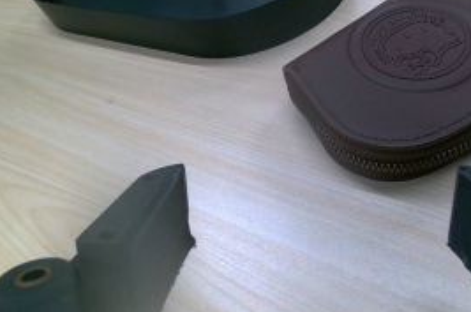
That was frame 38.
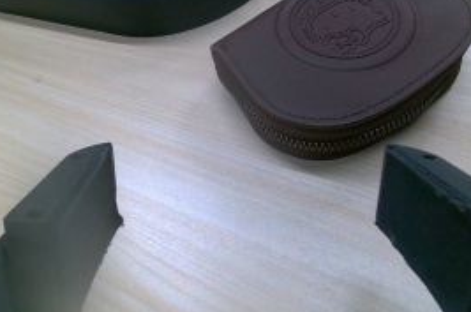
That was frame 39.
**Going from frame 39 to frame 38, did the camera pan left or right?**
Left.

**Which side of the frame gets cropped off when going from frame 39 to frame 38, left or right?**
Right.

